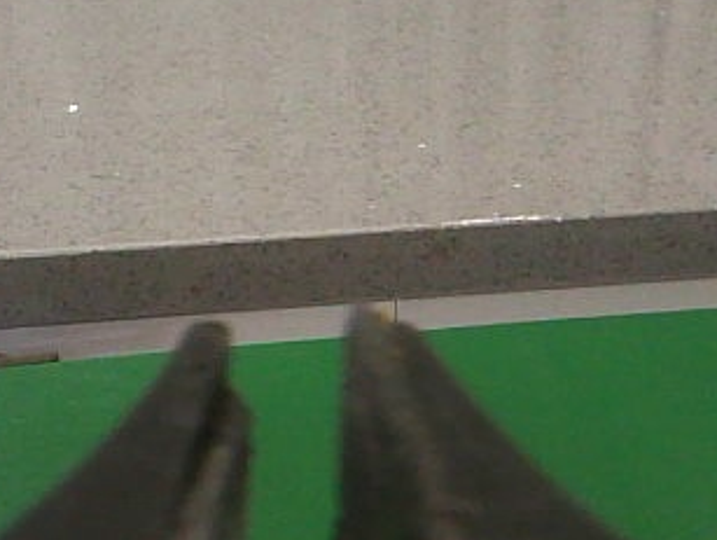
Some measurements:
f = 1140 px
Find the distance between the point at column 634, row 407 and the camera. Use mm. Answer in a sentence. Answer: The point at column 634, row 407 sits 471 mm from the camera.
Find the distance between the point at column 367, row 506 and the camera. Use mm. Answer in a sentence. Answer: The point at column 367, row 506 sits 105 mm from the camera.
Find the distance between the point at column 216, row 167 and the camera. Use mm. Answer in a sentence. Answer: The point at column 216, row 167 sits 590 mm from the camera.
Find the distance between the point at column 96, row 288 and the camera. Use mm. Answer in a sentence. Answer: The point at column 96, row 288 sits 536 mm from the camera.
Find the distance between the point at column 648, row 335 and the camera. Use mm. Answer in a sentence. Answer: The point at column 648, row 335 sits 507 mm from the camera.
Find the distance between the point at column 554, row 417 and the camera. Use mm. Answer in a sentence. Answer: The point at column 554, row 417 sits 466 mm from the camera.
